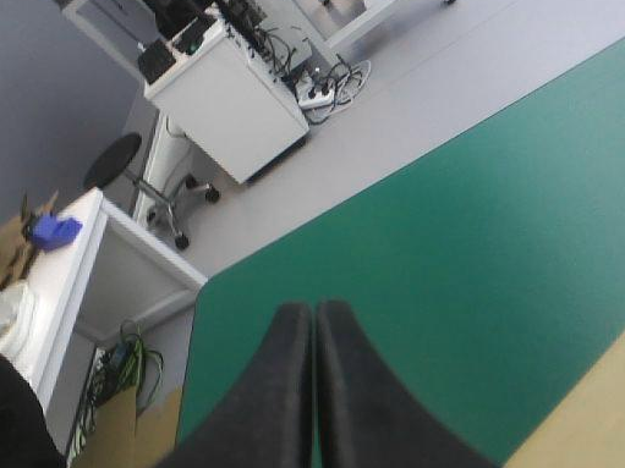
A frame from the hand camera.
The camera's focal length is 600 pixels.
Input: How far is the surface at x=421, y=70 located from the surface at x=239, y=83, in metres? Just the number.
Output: 0.755
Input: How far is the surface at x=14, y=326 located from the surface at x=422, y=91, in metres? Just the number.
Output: 1.639
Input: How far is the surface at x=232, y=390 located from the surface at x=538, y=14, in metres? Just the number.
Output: 2.401
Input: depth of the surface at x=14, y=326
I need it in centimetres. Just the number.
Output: 163.2
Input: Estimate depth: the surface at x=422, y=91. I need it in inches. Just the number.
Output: 92.9
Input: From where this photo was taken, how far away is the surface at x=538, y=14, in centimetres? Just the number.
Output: 217.9
